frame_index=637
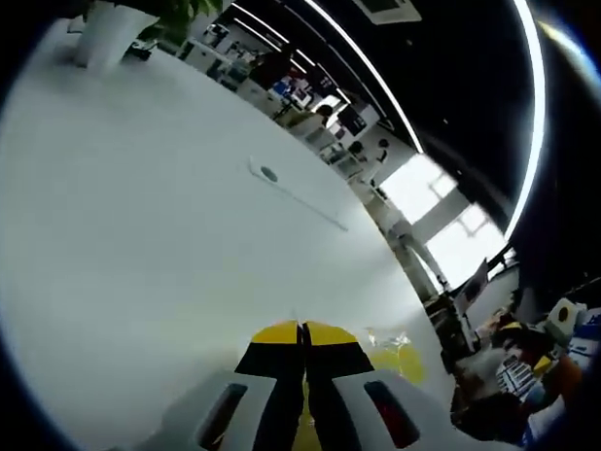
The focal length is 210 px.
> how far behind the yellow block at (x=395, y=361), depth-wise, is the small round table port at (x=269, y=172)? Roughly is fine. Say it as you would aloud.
one hundred ninety-eight millimetres
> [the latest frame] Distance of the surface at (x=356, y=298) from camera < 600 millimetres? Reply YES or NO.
YES
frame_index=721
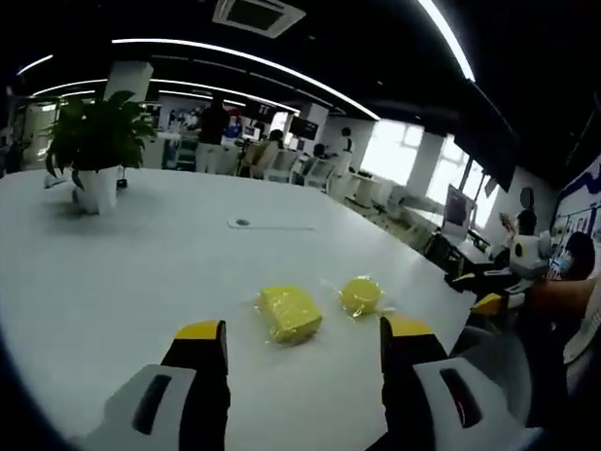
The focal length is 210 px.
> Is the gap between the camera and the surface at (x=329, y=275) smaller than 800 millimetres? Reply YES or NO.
YES
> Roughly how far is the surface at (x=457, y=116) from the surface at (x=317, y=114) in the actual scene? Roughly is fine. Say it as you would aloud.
four thousand five hundred sixty-three millimetres
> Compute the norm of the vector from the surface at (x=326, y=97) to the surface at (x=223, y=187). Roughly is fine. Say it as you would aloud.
five thousand eight hundred fourteen millimetres
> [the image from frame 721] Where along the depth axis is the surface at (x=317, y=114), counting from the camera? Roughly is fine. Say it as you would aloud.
six thousand two hundred twenty-seven millimetres
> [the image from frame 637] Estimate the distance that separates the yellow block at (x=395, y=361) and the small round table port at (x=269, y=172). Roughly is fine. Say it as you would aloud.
three hundred seventy-nine millimetres
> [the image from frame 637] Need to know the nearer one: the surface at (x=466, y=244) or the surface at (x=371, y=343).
the surface at (x=371, y=343)
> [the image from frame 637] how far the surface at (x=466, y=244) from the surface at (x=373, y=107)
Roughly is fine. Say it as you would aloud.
four thousand nine hundred seventeen millimetres
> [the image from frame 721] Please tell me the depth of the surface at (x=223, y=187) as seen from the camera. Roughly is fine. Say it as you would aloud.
eight hundred seventy-nine millimetres
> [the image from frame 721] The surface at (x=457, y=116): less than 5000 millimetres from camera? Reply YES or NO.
YES
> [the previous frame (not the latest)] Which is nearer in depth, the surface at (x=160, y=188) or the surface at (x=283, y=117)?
the surface at (x=160, y=188)
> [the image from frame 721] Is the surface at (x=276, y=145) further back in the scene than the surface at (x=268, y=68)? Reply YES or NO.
NO
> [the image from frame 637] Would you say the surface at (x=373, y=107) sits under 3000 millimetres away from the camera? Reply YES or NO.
NO
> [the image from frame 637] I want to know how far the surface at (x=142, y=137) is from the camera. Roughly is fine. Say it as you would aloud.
one hundred seventy-six millimetres
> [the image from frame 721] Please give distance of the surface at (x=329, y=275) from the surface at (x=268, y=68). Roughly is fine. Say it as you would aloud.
five thousand three hundred seventy-one millimetres
